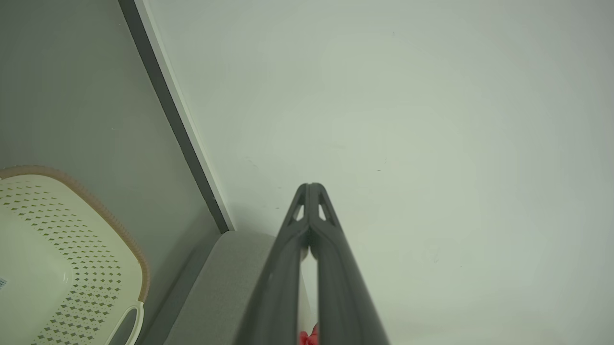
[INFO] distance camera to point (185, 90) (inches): 23
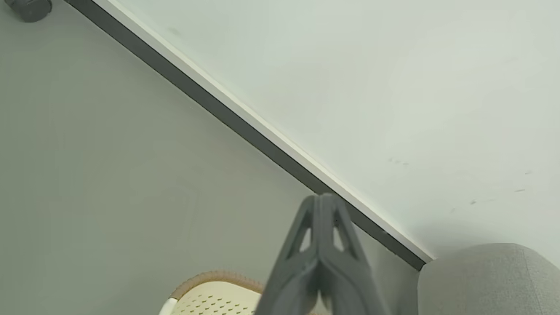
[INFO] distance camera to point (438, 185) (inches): 28
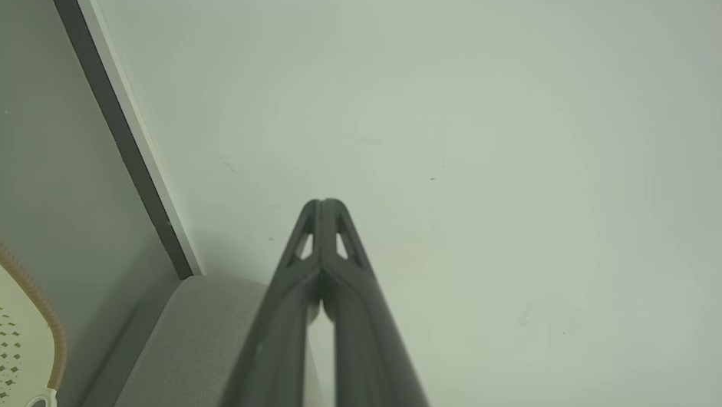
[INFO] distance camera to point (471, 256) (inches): 28
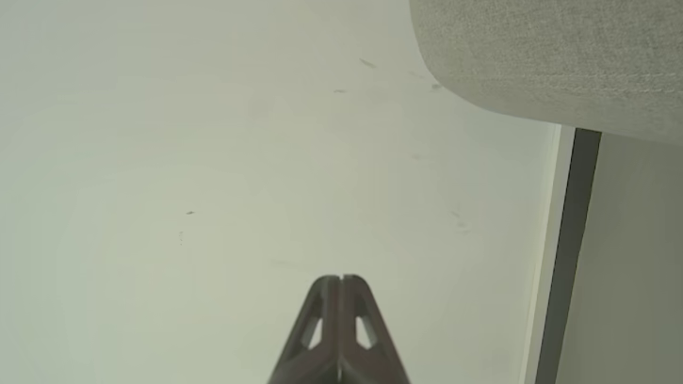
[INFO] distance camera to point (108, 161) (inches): 24
